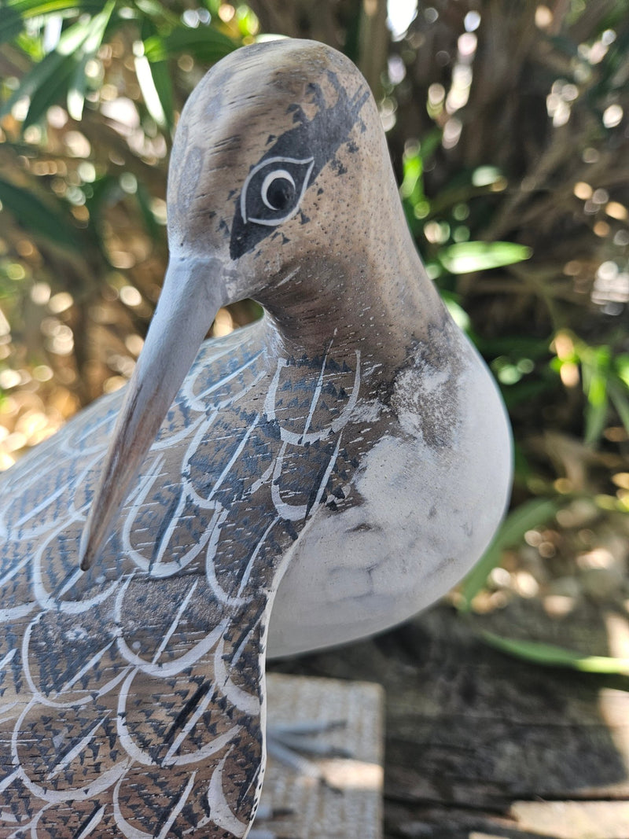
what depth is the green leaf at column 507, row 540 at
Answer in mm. Estimated at 314 mm.
